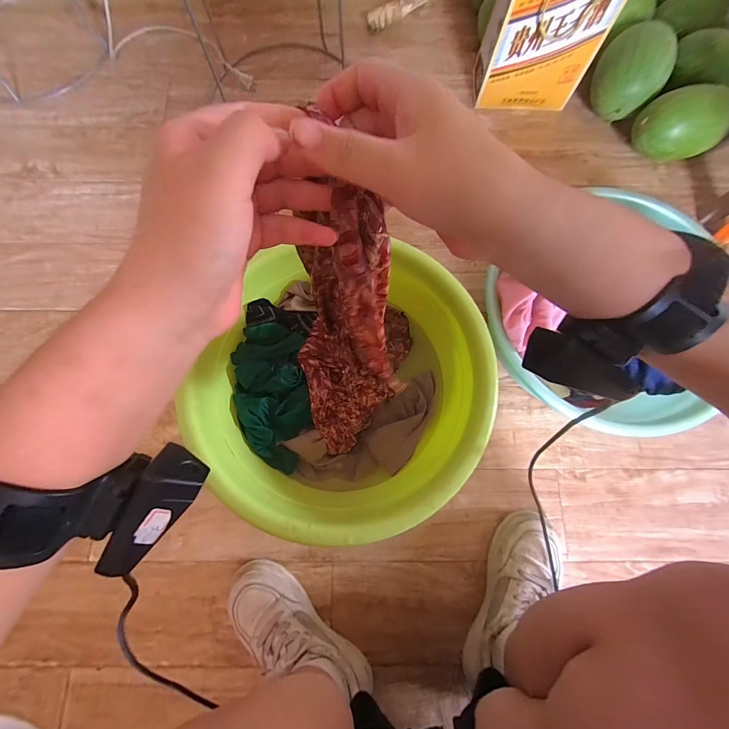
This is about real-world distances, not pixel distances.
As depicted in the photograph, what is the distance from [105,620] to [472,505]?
2.095 ft

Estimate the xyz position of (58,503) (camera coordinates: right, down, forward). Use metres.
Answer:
(-0.134, 0.061, 0.141)

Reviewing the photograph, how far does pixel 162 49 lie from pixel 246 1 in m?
0.244

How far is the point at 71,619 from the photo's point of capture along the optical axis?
1.691 feet

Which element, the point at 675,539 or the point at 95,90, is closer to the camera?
the point at 675,539

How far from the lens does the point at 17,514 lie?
0.428 ft

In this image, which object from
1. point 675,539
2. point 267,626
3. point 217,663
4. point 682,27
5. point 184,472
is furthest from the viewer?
point 682,27

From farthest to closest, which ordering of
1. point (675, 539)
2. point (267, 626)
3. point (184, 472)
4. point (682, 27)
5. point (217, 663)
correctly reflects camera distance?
point (682, 27)
point (675, 539)
point (217, 663)
point (267, 626)
point (184, 472)

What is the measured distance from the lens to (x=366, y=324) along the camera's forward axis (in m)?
0.264

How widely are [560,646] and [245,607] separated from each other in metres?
0.427

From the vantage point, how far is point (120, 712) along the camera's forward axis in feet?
1.619

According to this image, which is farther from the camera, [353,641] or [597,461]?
[597,461]

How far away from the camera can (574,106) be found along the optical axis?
0.771m

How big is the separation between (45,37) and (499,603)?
161.2cm

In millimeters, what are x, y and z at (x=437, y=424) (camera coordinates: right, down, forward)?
(115, 95, 516)

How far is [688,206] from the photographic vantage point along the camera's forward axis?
71.9 centimetres

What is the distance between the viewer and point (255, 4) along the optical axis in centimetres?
80.9

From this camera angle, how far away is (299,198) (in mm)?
194

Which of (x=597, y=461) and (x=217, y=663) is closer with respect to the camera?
(x=217, y=663)

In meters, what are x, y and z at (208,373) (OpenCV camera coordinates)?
(-0.222, 0.013, 0.459)

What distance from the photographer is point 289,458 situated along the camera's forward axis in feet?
1.699

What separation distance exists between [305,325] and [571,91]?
0.818 metres

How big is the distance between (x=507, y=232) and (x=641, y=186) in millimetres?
916
